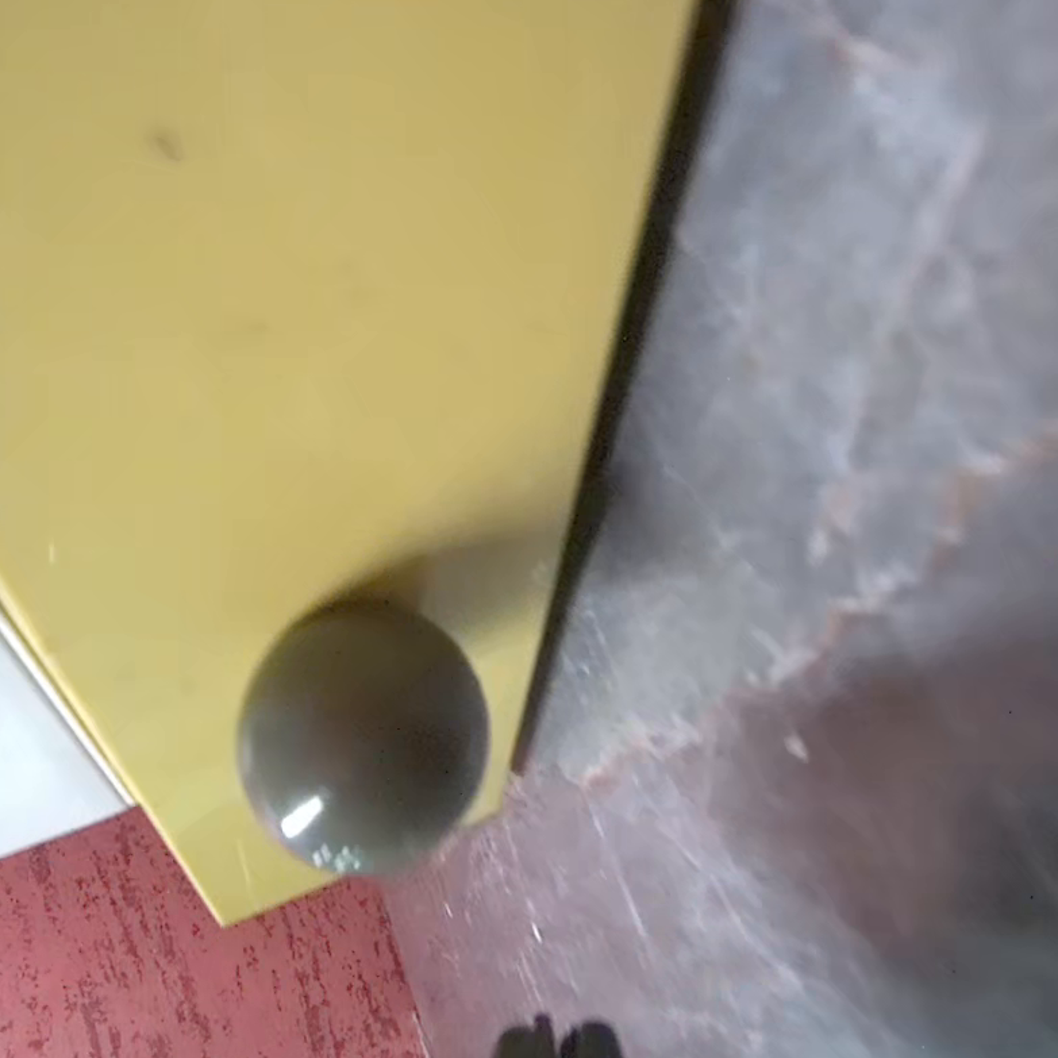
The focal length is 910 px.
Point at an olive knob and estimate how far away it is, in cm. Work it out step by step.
Location: (365, 706)
Opposite edges: (251, 680), (474, 797)
Size in the image = √((474 - 251)² + (797 - 680)²) = 252 px
Actual size ≈ 2.7 cm
Distance = focal length · actual size / size in the image = 910 · 2.7 / 252 = 9.8 cm
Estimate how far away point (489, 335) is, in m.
0.081
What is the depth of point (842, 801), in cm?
8.7
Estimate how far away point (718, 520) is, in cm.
9.4
